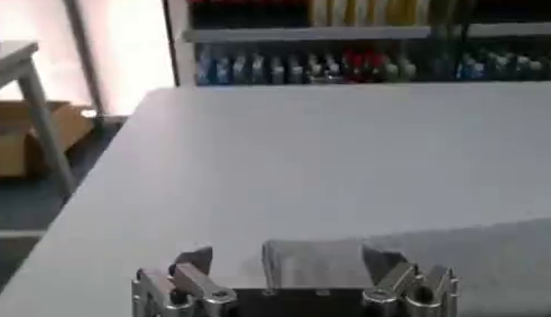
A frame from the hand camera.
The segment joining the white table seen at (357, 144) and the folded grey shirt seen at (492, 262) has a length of 22 cm.
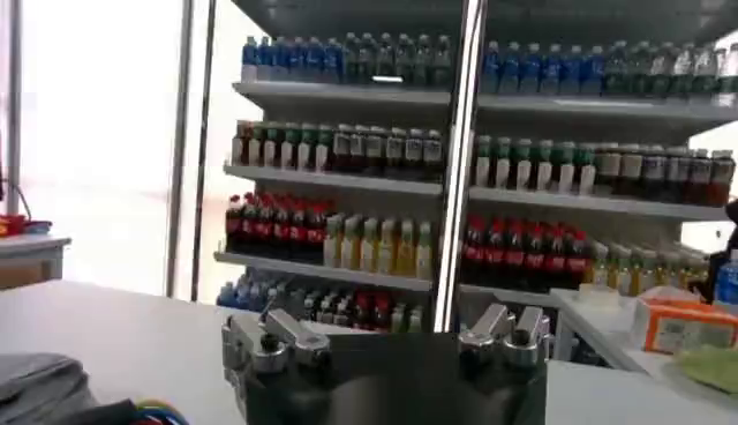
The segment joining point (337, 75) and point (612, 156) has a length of 106 cm.
